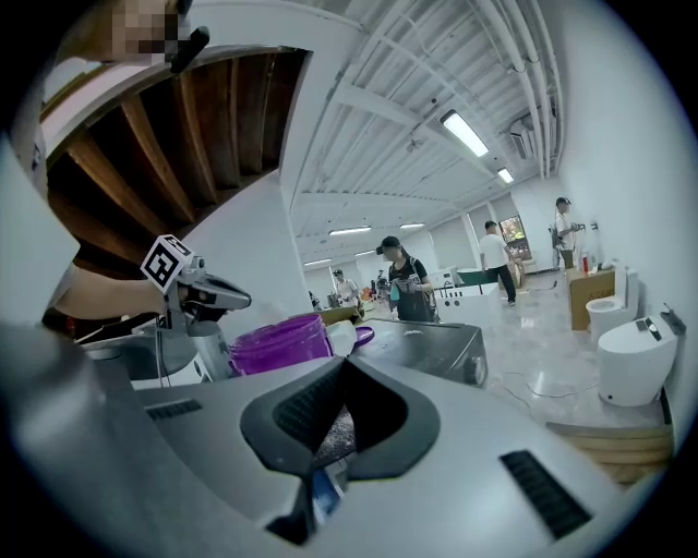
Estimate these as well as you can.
Question: Please identify which of the point at [326, 216] and the point at [296, 149] is nearest the camera.
A. the point at [296, 149]
B. the point at [326, 216]
Answer: A. the point at [296, 149]

Question: Please identify which of the point at [452, 202] and the point at [412, 282] is nearest the camera.
A. the point at [452, 202]
B. the point at [412, 282]
Answer: B. the point at [412, 282]

Question: Please identify which of the point at [459, 374] and the point at [441, 180] is nearest the camera.
A. the point at [459, 374]
B. the point at [441, 180]
Answer: A. the point at [459, 374]

